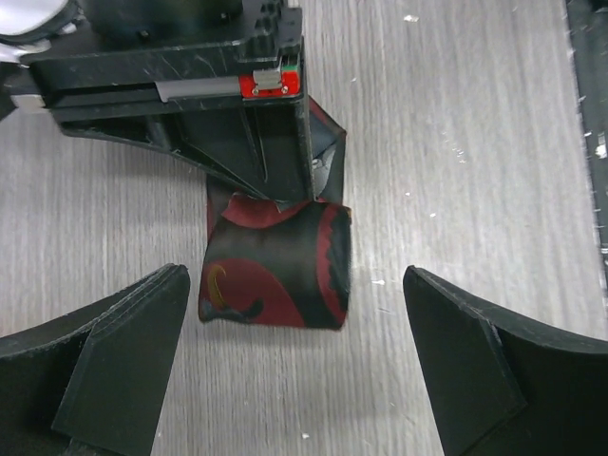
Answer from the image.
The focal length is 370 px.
The spot at (169, 305) closer than 300 mm to the lens? Return a boolean.
true
Is the spot at (196, 391) more in the foreground than the spot at (114, 138)? Return a boolean.
false
Which has the larger depth value, the spot at (88, 350) or the spot at (385, 106)?
the spot at (385, 106)
Can you tell how far the spot at (14, 168) is from the camera? Roughly is fine.
215 mm
Give me the direct distance from the spot at (88, 350) to the spot at (196, 391). Roughly is fine.
134 mm
Say the depth of the spot at (412, 412). Roughly is fine.
198 mm
Calculate the distance from the spot at (14, 168) to the spot at (114, 138). Roughly is fine.
113 mm
